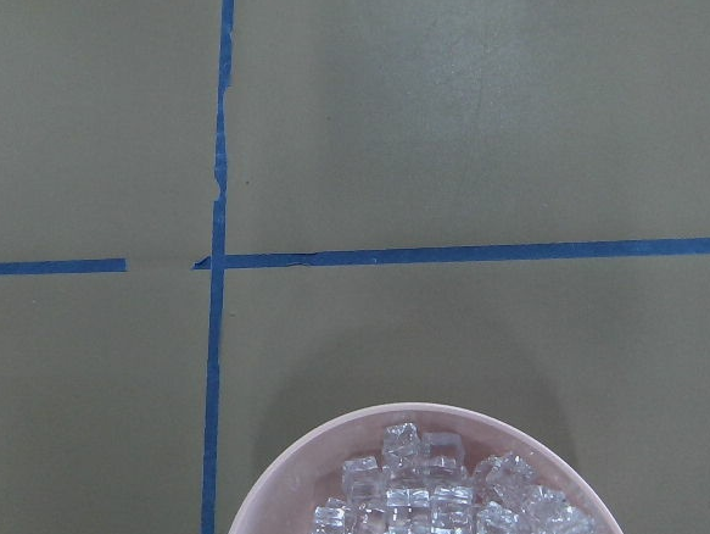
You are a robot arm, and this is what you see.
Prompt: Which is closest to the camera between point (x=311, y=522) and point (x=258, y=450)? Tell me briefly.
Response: Point (x=311, y=522) and point (x=258, y=450) differ in depth, and the closer of them is point (x=311, y=522).

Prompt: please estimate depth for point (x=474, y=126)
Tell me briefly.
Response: Seen from the camera, point (x=474, y=126) lies at a depth of 39.0 centimetres.

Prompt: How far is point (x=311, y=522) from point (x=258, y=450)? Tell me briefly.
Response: The Euclidean distance from point (x=311, y=522) to point (x=258, y=450) measures 7.1 centimetres.

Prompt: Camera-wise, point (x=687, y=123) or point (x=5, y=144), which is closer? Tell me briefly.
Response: Checking point (x=687, y=123) against point (x=5, y=144), the one with less depth is point (x=687, y=123).

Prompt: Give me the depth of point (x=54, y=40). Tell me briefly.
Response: Point (x=54, y=40) sits 45.9 centimetres from the camera.

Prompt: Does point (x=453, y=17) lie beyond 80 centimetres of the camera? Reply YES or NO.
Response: NO

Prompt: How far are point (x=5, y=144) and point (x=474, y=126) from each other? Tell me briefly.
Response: Going straight from point (x=5, y=144) to point (x=474, y=126) covers 37.2 centimetres.

